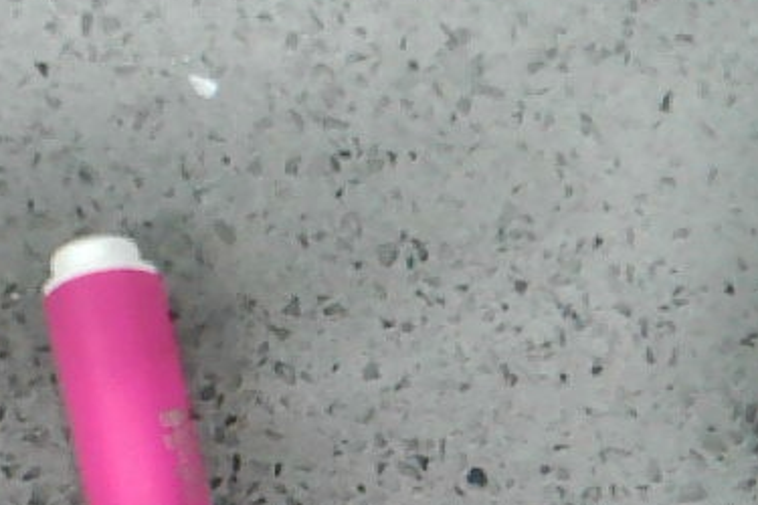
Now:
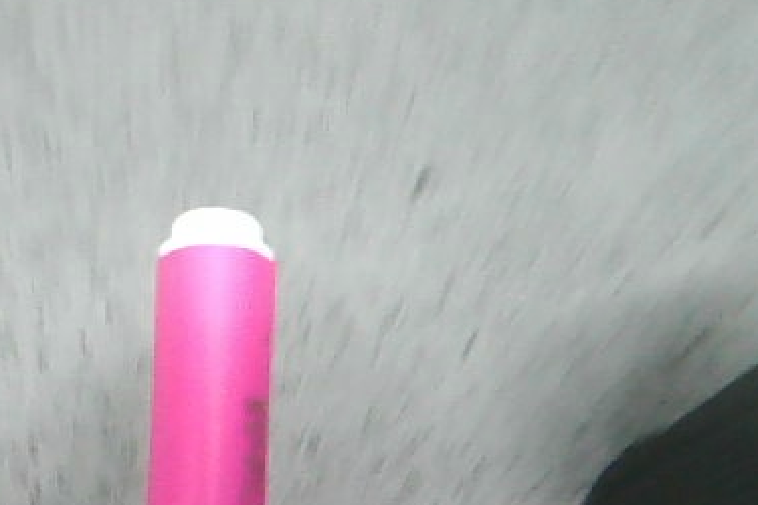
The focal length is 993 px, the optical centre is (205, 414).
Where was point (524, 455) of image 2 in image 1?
[753, 291]
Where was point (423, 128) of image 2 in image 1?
out of view
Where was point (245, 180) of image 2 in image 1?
out of view
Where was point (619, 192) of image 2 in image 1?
out of view
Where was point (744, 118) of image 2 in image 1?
out of view
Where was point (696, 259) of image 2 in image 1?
out of view
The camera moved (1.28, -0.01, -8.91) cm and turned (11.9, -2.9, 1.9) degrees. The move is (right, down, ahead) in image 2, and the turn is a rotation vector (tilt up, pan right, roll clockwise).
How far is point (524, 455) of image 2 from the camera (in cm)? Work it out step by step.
In image 1: (753, 291)
Lens distortion: small
Without the rotation = (753, 291) rotated by (-11.9, 2.9, -1.9) degrees = (816, 478)
Shift in x = 816 − 524 = 292 px
Pixels from centre = 816 − 205 = 611 px
Depth = (focal length × move right − pixels from centre × move ahead) ÷ shift = (993 × 1.28 − 611 × (-8.91)) ÷ 292 = (1271.04 − (-5444.01)) ÷ 292 = 6715.05 ÷ 292 = 23.0 cm
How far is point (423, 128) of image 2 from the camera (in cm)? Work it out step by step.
In image 1: out of view, so can't triangulate
Estimated depth ≈ 26.1 cm
